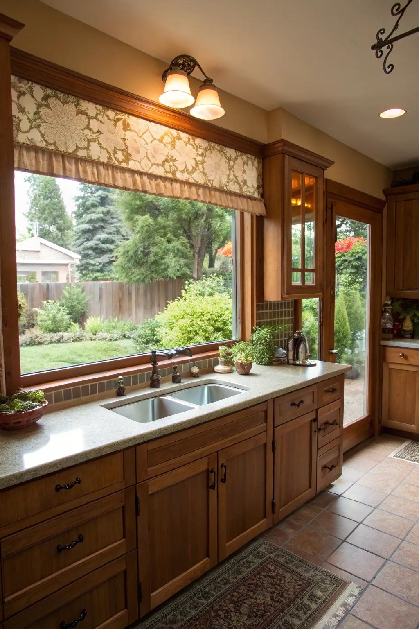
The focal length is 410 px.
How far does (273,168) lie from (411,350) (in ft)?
7.71

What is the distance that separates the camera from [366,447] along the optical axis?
12.8 ft

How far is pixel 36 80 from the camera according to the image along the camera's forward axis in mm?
1800

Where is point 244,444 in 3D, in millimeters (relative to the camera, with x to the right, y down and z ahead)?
(186, 690, 2178)

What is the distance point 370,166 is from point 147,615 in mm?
4085

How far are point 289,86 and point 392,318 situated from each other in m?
2.71

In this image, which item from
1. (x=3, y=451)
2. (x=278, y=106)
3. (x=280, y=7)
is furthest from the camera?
(x=278, y=106)

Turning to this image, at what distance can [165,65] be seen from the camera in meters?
2.33

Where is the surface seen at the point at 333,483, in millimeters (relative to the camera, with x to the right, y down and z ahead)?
(948, 1292, 3131)

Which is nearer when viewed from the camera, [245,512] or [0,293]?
[0,293]

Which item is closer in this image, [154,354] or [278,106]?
[154,354]

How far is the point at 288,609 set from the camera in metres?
1.90

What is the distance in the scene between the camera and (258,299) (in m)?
3.04

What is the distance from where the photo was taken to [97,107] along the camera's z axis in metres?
2.03

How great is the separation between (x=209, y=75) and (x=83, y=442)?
2203 millimetres

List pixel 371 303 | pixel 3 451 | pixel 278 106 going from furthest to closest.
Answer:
pixel 371 303, pixel 278 106, pixel 3 451

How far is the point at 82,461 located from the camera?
4.87 feet

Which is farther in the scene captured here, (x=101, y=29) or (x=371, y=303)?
(x=371, y=303)

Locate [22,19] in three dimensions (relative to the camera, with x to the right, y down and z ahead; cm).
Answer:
(-80, -127, 176)

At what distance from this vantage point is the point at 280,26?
2.02 m

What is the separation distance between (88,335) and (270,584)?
159cm

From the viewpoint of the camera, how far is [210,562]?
204cm

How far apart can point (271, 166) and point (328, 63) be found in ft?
2.44
